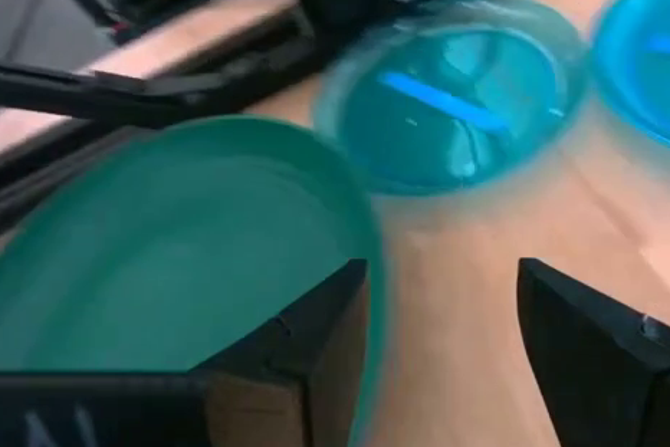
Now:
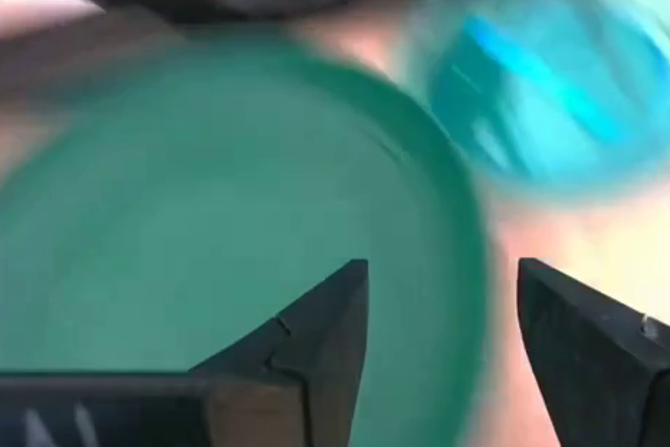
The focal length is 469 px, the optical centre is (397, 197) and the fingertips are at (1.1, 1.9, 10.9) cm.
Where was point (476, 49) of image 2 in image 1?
[378, 88]
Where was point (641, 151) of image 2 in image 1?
[535, 142]
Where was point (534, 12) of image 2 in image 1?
[422, 49]
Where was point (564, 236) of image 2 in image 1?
[474, 232]
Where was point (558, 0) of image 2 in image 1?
[441, 36]
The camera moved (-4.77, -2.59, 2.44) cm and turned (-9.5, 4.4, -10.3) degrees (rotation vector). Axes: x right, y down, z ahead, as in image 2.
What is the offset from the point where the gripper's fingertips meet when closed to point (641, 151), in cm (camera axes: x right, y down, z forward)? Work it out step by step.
Match in image 1: (535, 142)
Lens distortion: small
With the camera's turn undone = (535, 142) rotated by (9.5, -4.4, 10.3) degrees = (515, 86)
Parallax in x = 515 - 641 = -126 px
Pixels from centre = 515 - 397 = 118 px
Depth = (focal length * move right - pixels from centre * move ahead) / parallax = (469 * (-4.77) - 118 * 2.44) / (-126) = (-2237.13 - 287.92) / (-126) = -2525.05 / (-126) = 20.0 cm
Right of the camera = (x - centre x) * depth / focal length = (641 - 397) * 20.0 / 469 = 10.4 cm
Down from the camera = (y - centre y) * depth / focal length = (151 - 197) * 20.0 / 469 = -2.0 cm
From the fingertips = (right, down, depth) - fingertips = (10.4, -2.0, 20.0) - (1.1, 1.9, 10.9) = (9.3, -3.9, 9.1) cm
Is that point where the fingertips would close? no
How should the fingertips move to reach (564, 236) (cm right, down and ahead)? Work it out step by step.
Match in image 1: (474, 232)
Lens distortion: small
With the camera's turn undone = (474, 232) rotated by (9.5, -4.4, 10.3) degrees = (437, 164)
Parallax in x = 437 - 564 = -127 px
Pixels from centre = 437 - 397 = 40 px
Depth = (focal length * move right - pixels from centre * move ahead) / parallax = (469 * (-4.77) - 40 * 2.44) / (-127) = (-2237.13 - 97.6) / (-127) = -2334.73 / (-127) = 18.4 cm
Right of the camera = (x - centre x) * depth / focal length = (564 - 397) * 18.4 / 469 = 6.6 cm
Down from the camera = (y - centre y) * depth / focal length = (236 - 197) * 18.4 / 469 = 1.5 cm
From the fingertips = (right, down, depth) - fingertips = (6.6, 1.5, 18.4) - (1.1, 1.9, 10.9) = (5.5, -0.4, 7.5) cm
Is that point where the fingertips would close? no
